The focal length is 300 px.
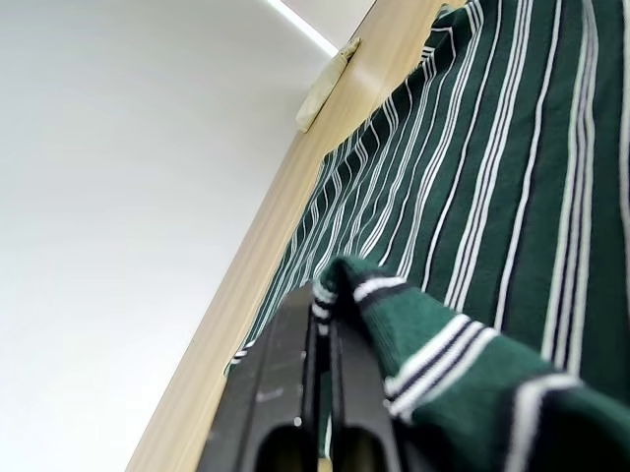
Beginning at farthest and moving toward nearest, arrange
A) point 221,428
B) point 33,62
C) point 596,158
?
point 33,62 > point 596,158 > point 221,428

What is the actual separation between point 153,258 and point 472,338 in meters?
0.714

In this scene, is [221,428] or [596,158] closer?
[221,428]

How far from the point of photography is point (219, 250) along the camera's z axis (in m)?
0.724

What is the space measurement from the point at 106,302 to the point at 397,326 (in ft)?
2.321

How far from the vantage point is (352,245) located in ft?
0.790

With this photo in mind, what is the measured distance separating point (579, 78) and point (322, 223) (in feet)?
0.873

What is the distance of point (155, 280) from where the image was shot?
65.1cm

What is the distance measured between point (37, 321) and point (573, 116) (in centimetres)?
77.8

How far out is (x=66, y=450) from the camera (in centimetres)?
53.9

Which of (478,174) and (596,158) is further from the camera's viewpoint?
(478,174)

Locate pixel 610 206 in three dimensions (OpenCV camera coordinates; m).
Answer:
(0.098, -0.017, 0.099)

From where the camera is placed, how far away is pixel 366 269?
72 millimetres

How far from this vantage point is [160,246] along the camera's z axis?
2.188ft

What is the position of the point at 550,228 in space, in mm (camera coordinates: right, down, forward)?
(89, -10, 114)

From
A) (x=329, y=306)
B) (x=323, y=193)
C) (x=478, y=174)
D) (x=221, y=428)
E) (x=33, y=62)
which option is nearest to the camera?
(x=221, y=428)

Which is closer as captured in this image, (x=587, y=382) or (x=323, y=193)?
(x=587, y=382)

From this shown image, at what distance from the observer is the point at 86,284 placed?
1.943 feet

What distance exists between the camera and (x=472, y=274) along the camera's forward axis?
0.435ft

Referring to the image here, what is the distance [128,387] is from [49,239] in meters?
0.329

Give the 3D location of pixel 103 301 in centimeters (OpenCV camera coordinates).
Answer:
(-43.4, 9.3, 60.2)

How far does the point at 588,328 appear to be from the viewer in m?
0.090

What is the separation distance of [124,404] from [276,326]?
70.5cm
